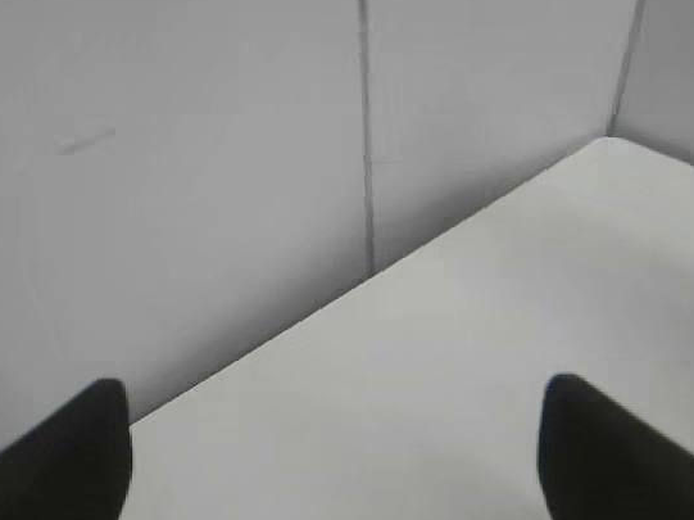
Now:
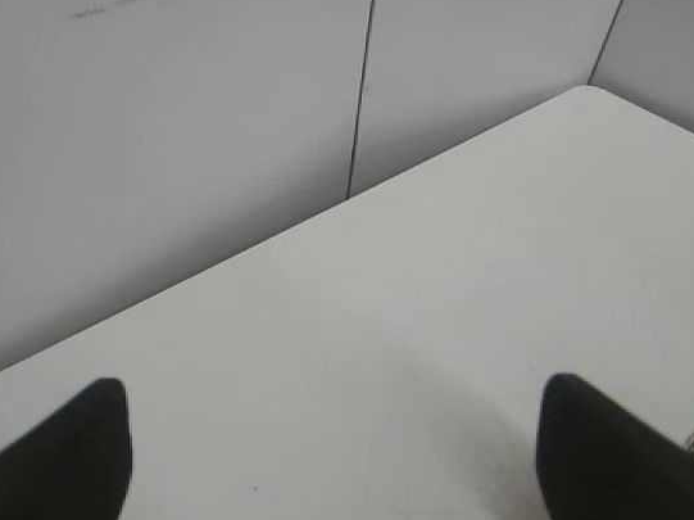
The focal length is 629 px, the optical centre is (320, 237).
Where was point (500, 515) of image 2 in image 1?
out of view
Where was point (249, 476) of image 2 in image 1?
out of view
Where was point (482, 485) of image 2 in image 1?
out of view
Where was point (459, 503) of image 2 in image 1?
out of view
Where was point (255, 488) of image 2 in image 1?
out of view
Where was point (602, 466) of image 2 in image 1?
on the gripper
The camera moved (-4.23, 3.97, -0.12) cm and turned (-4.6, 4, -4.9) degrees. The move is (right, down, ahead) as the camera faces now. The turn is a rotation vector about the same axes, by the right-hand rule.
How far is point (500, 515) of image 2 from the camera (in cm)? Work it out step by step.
Match in image 1: out of view, so can't triangulate
Depth ≈ 40.2 cm
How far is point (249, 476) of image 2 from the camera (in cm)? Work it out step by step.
Match in image 1: out of view, so can't triangulate
Depth ≈ 41.2 cm
